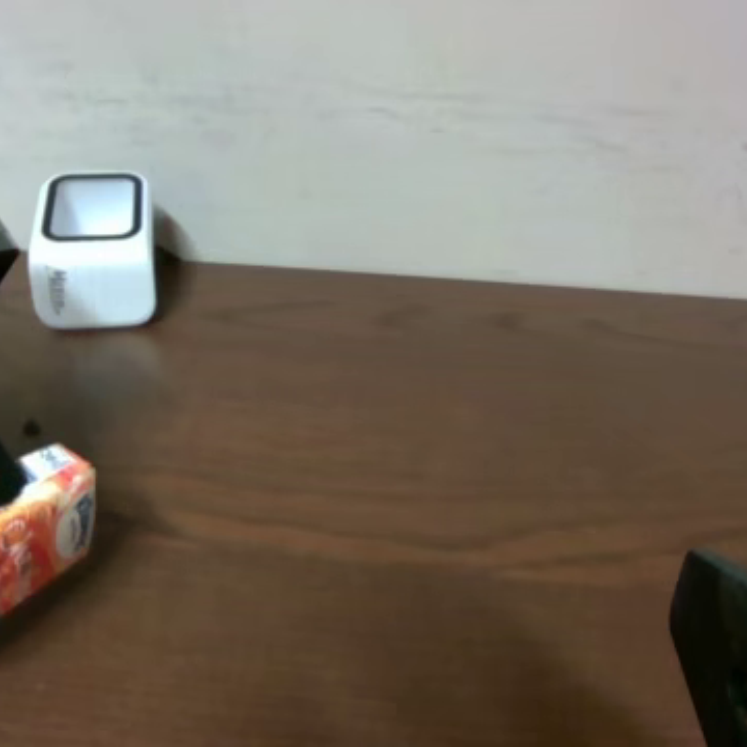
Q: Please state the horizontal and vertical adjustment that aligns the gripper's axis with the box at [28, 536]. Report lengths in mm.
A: 111 millimetres left, then 89 millimetres down
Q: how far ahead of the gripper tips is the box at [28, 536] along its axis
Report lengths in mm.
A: ~129 millimetres
